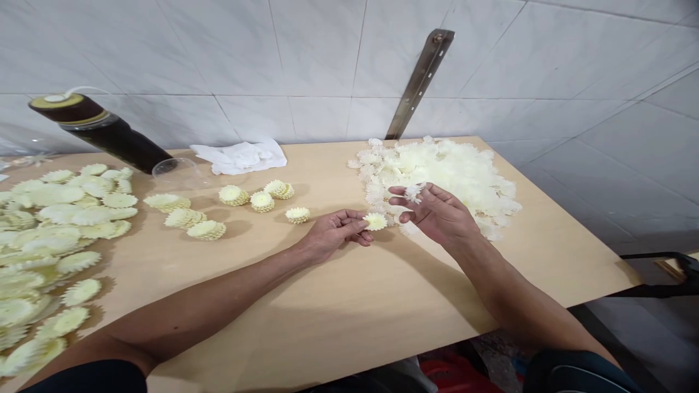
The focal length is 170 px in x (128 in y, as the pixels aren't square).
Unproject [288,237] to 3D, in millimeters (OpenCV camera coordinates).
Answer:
(-109, 105, 338)

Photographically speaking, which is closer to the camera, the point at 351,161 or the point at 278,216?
the point at 278,216

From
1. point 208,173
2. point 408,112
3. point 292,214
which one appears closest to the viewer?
point 292,214

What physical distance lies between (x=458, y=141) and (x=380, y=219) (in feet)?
1.515

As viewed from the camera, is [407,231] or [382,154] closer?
[407,231]

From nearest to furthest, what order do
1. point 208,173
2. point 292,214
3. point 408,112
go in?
point 292,214 → point 208,173 → point 408,112

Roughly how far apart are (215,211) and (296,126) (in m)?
0.342

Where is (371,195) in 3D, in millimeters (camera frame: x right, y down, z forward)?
(64, -5, 404)

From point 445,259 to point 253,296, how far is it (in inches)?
13.26

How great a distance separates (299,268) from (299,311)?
0.084 meters

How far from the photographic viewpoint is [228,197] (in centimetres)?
33.3

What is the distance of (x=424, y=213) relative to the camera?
11.35 inches

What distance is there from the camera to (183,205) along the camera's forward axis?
340 millimetres

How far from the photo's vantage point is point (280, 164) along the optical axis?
0.444 meters

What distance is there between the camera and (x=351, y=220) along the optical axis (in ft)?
1.064

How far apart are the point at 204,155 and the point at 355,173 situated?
1.205 feet

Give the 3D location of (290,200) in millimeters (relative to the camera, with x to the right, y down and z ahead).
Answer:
(-121, 9, 385)

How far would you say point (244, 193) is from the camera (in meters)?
0.365

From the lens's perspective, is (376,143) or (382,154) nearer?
(382,154)

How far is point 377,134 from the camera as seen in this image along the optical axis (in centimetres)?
55.6

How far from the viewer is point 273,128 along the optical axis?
1.515ft

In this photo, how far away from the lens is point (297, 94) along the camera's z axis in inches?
15.25

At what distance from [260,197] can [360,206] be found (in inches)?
8.22
